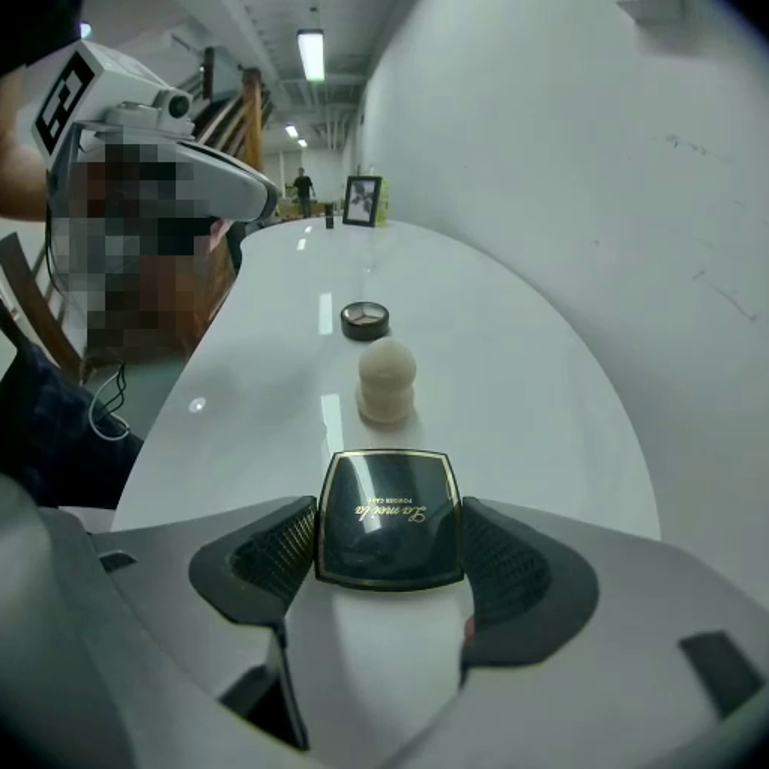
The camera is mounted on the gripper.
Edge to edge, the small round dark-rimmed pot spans 4.5 cm.
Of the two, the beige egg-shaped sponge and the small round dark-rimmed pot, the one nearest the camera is the beige egg-shaped sponge.
